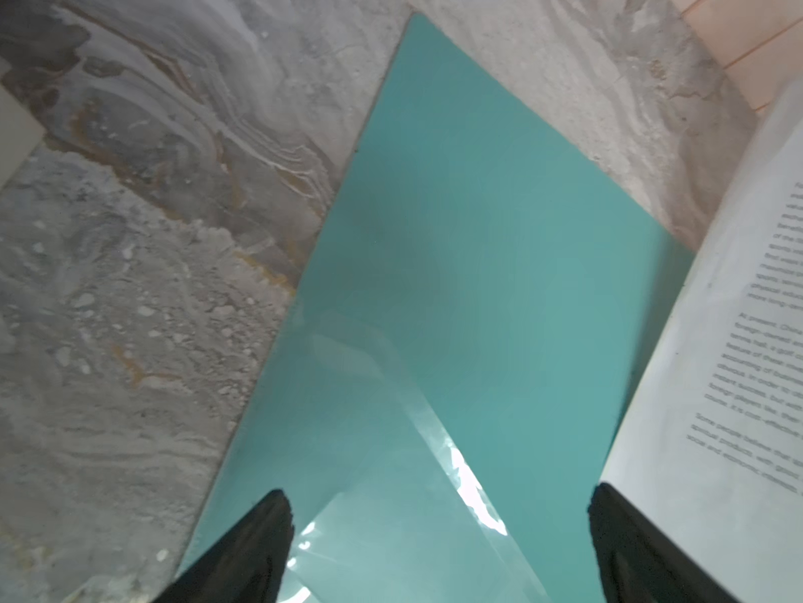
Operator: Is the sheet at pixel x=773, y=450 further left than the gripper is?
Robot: no
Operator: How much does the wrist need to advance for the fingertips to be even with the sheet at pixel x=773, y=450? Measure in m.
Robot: 0.069m ahead.
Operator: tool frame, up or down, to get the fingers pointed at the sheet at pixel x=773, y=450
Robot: Go down.
